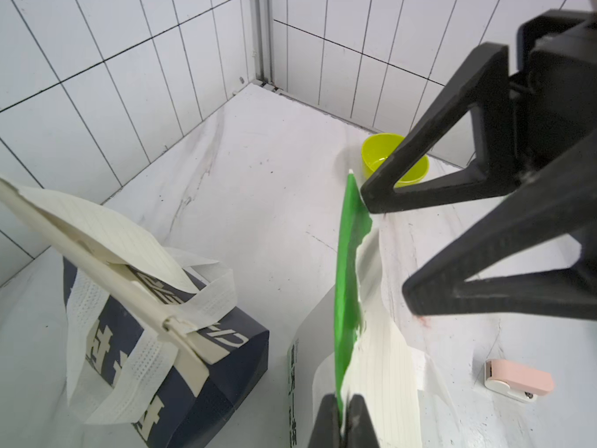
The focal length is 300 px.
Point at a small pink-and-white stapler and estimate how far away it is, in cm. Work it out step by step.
Location: (523, 383)
Edges: (512, 398), (523, 364)
Apparent size = sqrt((523 - 512)^2 + (398 - 364)^2) = 36 px
Physical size: about 4.2 cm
Distance from the camera = focal length * physical size / apparent size = 300 * 4.2 / 36 = 35.0 cm
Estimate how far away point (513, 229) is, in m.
0.08
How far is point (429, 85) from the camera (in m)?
0.57
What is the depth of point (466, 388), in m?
0.35
